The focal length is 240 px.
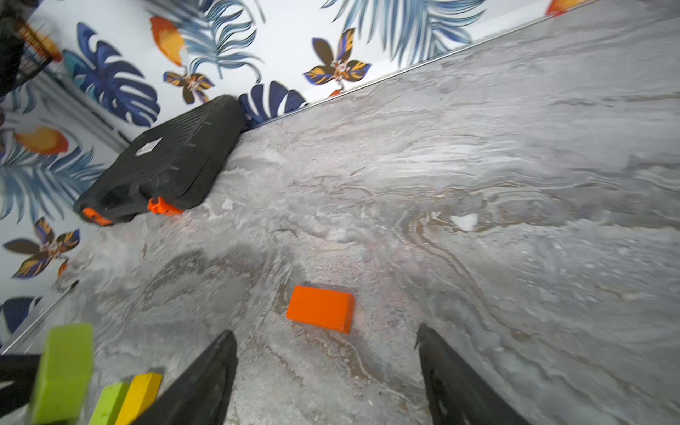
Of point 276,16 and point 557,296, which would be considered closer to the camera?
point 557,296

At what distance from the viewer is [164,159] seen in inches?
18.01

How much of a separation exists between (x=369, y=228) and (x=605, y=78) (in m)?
0.29

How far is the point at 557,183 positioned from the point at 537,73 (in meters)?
0.17

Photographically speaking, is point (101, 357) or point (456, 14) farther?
point (456, 14)

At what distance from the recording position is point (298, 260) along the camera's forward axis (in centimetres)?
27.5

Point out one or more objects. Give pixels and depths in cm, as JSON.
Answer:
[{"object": "orange block", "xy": [319, 308], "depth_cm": 21.1}]

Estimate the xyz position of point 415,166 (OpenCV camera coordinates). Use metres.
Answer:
(0.104, -0.047, 0.288)

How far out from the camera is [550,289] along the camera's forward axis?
16.7 centimetres

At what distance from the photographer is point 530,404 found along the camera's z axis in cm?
14.0

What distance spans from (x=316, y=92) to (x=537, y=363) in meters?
0.54

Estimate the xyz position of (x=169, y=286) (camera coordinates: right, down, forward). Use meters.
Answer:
(-0.234, 0.108, 0.348)

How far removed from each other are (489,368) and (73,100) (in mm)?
998

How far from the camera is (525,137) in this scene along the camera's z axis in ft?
0.81

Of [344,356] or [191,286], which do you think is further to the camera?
[191,286]

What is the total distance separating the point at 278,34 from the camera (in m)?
0.48

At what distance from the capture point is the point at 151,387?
0.25 m

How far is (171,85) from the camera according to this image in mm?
577
